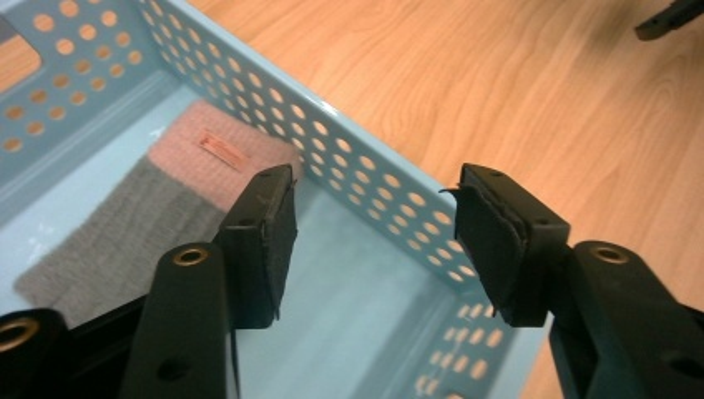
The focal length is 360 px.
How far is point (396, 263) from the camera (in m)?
0.232
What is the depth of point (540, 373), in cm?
21.8
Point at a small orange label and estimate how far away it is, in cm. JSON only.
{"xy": [211, 143], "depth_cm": 20.7}
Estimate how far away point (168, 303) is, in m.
0.060
